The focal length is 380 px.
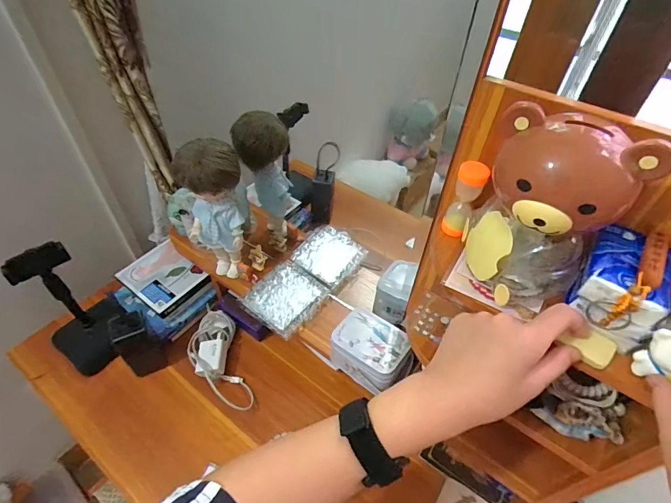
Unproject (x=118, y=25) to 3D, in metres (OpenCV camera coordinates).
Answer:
(-0.315, -0.328, 0.556)

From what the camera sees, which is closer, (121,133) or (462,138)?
(462,138)

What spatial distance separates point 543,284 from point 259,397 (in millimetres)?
512

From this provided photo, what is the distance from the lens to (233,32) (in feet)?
2.578

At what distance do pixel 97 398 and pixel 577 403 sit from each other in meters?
0.714

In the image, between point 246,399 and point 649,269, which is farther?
point 246,399

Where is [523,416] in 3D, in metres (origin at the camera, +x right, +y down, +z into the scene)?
(0.195, 0.172, 0.398)

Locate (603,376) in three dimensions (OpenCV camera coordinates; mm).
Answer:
(206, 96, 295)

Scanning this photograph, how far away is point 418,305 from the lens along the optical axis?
500mm

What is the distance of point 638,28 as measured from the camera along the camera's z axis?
32.6 cm

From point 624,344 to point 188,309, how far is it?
67.1 cm

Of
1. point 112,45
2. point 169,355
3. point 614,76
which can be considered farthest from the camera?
point 169,355

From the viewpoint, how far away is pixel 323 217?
982 millimetres

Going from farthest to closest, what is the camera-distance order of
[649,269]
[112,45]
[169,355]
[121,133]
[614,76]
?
[121,133] > [169,355] > [112,45] > [614,76] > [649,269]

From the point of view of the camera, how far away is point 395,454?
0.272 meters

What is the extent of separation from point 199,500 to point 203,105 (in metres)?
0.695

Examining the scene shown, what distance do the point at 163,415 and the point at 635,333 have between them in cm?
67.0

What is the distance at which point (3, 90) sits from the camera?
0.542 meters

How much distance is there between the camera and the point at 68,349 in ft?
2.336

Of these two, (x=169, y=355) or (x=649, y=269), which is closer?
(x=649, y=269)

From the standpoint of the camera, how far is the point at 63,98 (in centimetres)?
67.5

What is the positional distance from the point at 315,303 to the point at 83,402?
1.419 ft

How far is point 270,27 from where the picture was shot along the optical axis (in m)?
0.867
